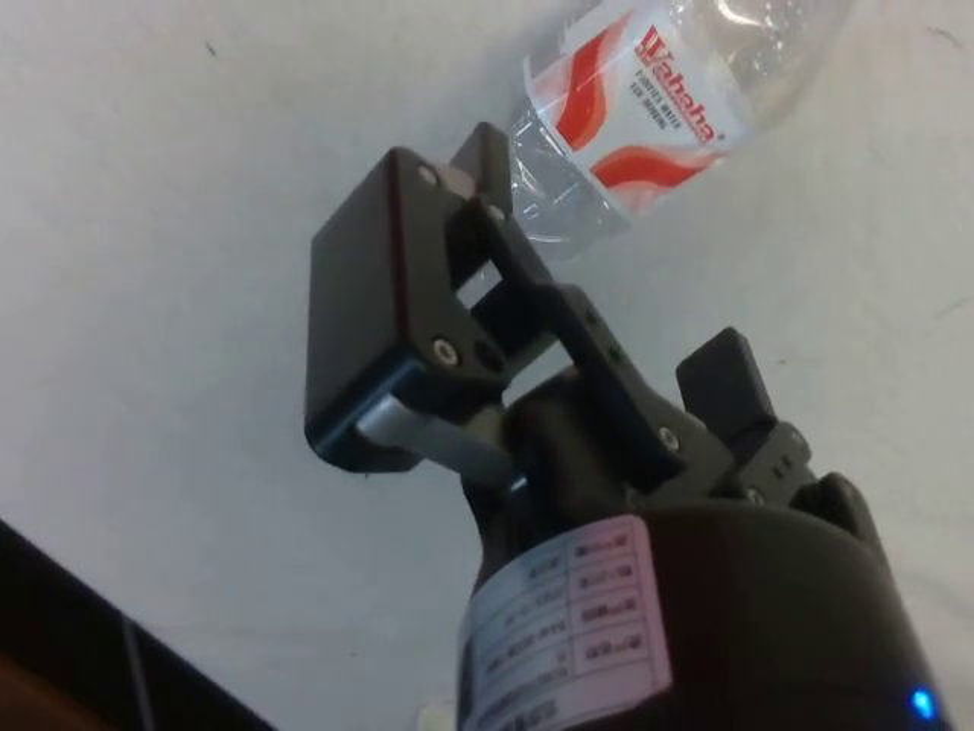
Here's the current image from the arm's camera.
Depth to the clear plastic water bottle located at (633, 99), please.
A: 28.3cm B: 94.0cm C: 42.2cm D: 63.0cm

A

